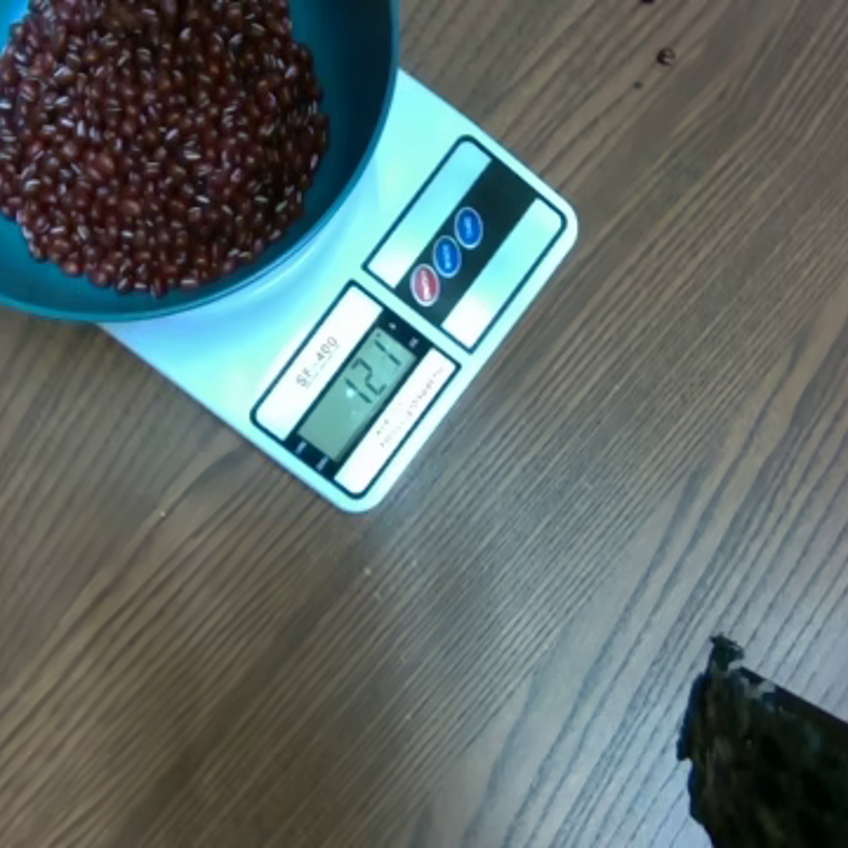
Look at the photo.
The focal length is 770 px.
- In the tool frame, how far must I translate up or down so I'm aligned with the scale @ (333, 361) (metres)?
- 0.037 metres down
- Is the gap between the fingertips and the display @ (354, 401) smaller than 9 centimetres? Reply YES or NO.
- NO
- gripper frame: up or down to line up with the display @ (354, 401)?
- down
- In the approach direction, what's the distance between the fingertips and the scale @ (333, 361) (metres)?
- 0.208 metres
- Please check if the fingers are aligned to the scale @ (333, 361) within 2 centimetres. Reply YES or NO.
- NO
